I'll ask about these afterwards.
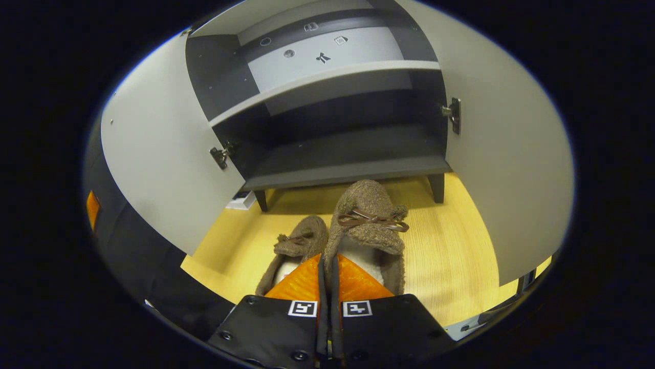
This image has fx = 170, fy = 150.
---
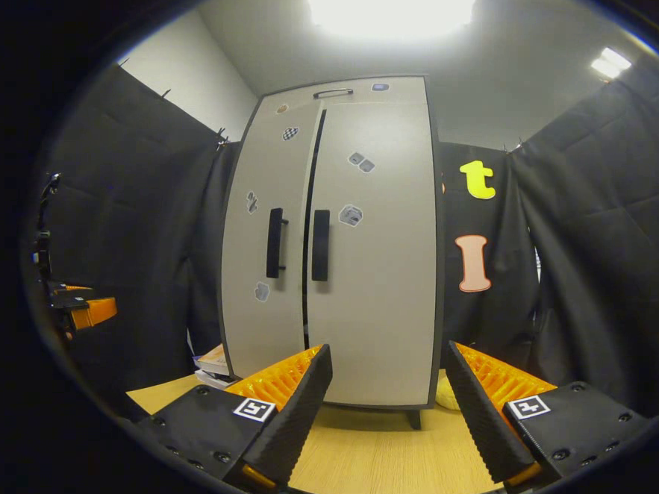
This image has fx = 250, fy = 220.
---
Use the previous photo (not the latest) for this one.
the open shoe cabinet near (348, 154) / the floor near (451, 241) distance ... 301 mm
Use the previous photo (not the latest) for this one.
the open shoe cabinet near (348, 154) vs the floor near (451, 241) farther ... The open shoe cabinet
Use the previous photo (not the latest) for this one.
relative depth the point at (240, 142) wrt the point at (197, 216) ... 123 mm
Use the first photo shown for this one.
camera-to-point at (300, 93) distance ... 420 mm
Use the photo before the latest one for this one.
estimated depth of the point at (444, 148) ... 242 mm
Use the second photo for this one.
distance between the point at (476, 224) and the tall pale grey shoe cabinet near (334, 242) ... 1079 mm
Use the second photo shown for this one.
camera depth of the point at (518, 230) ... 1053 mm
